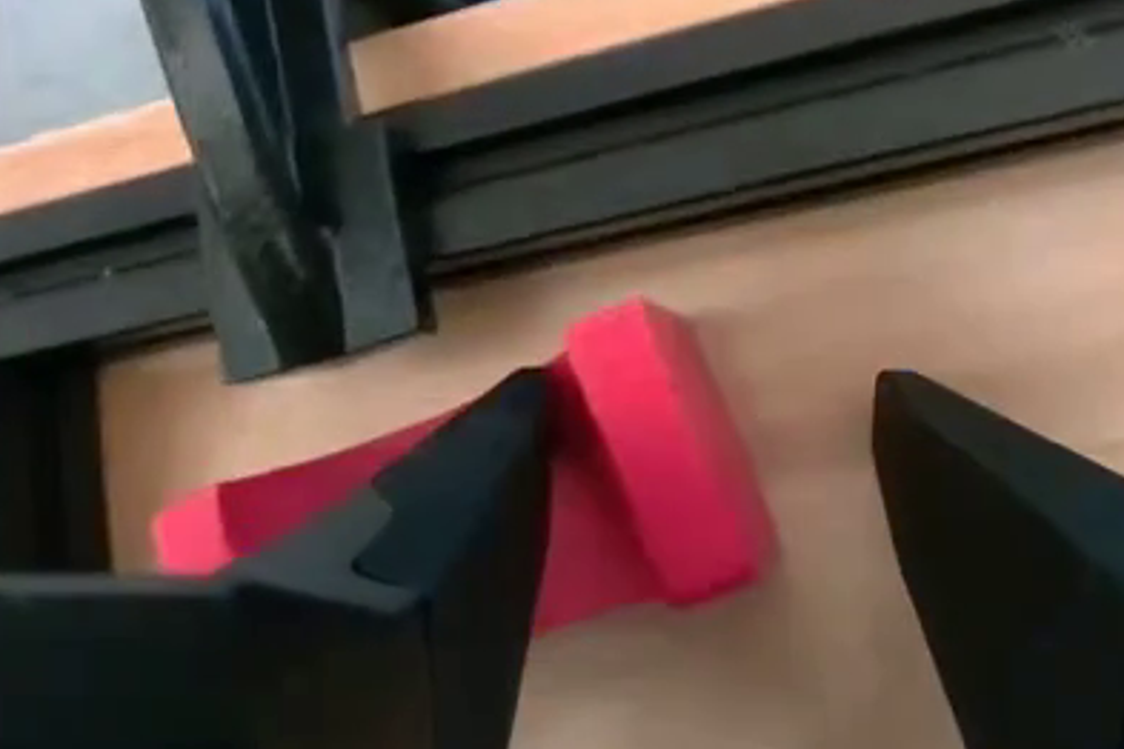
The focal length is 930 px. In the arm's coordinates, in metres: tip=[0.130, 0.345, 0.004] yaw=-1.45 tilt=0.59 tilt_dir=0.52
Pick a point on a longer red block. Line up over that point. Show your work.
Longer red block: at (270, 501)
Where the gripper would land: (692, 419)
Gap right in the picture ~ -0.046 m
Gap up in the picture ~ -0.008 m
Picture right, in the arm's axes = (cos(yaw), sin(yaw)) = (cos(-1.45), sin(-1.45)) = (0.121, -0.993)
Picture up, in the arm's axes = (-sin(yaw), cos(yaw)) = (0.993, 0.121)
Move = gap right * picture right + gap up * picture up = -0.046 * (0.121, -0.993) + (-0.008) * (0.993, 0.121) = (-0.014, 0.045) m
Goal = tip + move = (0.130, 0.345) + (-0.014, 0.045) = (0.116, 0.390) m
Distance to move = sqrt((-0.014)**2 + 0.045**2) = 0.047 m
Lined up to begin with (within 0.02 m)? 0.047 >= 0.02, so no
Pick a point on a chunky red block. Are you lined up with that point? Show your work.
Chunky red block: at (656, 453)
Where the gripper would land: (692, 419)
Gap right in the picture ~ 0.000 m
Gap up in the picture ~ -0.003 m
Picture right, in the arm's axes = (cos(yaw), sin(yaw)) = (cos(-1.45), sin(-1.45)) = (0.121, -0.993)
Picture up, in the arm's axes = (-sin(yaw), cos(yaw)) = (0.993, 0.121)
Move = gap right * picture right + gap up * picture up = 0.000 * (0.121, -0.993) + (-0.003) * (0.993, 0.121) = (-0.003, 0.000) m
Goal = tip + move = (0.130, 0.345) + (-0.003, 0.000) = (0.127, 0.345) m
Distance to move = sqrt((-0.003)**2 + 0.000**2) = 0.003 m
Lined up (within 0.02 m)? 0.003 < 0.02, so yes
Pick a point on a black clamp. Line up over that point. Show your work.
Black clamp: at (258, 110)
Where the gripper would land: (692, 419)
Gap right in the picture ~ -0.040 m
Gap up in the picture ~ 0.032 m
Picture right, in the arm's axes = (cos(yaw), sin(yaw)) = (cos(-1.45), sin(-1.45)) = (0.121, -0.993)
Picture up, in the arm's axes = (-sin(yaw), cos(yaw)) = (0.993, 0.121)
Move = gap right * picture right + gap up * picture up = -0.040 * (0.121, -0.993) + 0.032 * (0.993, 0.121) = (0.027, 0.044) m
Goal = tip + move = (0.130, 0.345) + (0.027, 0.044) = (0.157, 0.389) m
Distance to move = sqrt(0.027**2 + 0.044**2) = 0.052 m
Lined up to begin with (within 0.02 m)? 0.052 >= 0.02, so no
